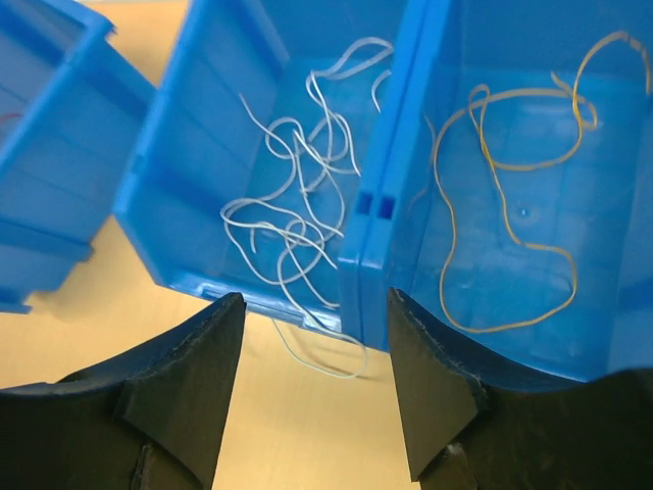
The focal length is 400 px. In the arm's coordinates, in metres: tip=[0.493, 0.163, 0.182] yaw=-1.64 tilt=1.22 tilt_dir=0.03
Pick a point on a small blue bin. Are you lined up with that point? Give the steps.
Small blue bin: at (73, 101)
Going straight down, the gripper lands at: (356, 326)
Offset right in the image ≈ -0.196 m
Offset up in the image ≈ 0.166 m
Image right, in the arm's axes = (cos(yaw), sin(yaw)) = (cos(-1.64), sin(-1.64)) = (-0.069, -0.998)
Image up, in the arm's axes = (-sin(yaw), cos(yaw)) = (0.998, -0.069)
Move = offset right * image right + offset up * image up = -0.196 * (-0.069, -0.998) + 0.166 * (0.998, -0.069) = (0.179, 0.184) m
New position = tip + move = (0.493, 0.163) + (0.179, 0.184) = (0.672, 0.347) m
Length of the move = sqrt(0.179^2 + 0.184^2) = 0.257 m
Lined up (within 0.02 m)? 0.257 >= 0.02, so no
